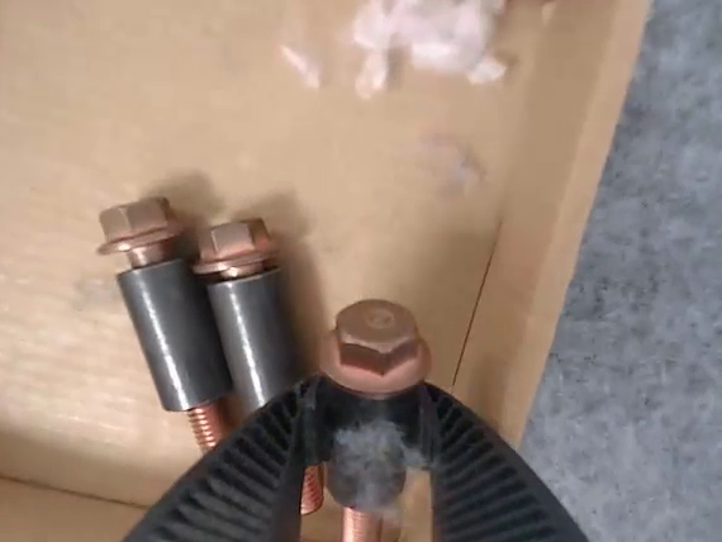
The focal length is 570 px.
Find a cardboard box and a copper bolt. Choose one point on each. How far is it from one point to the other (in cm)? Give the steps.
Cardboard box: at (124, 101), depth ≈ 14.2 cm
Copper bolt: at (142, 228), depth ≈ 13.6 cm
Difference in the image plane ≈ 3.3 cm
Depth difference = 14.2 - 13.6 = 0.6 cm
Total distance = √(difference in the image plane² + depth difference²) = √(3.3² + 0.6²) = 3.4 cm
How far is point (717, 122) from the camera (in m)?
0.149
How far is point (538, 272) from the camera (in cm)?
10.7
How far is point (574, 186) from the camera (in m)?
0.104
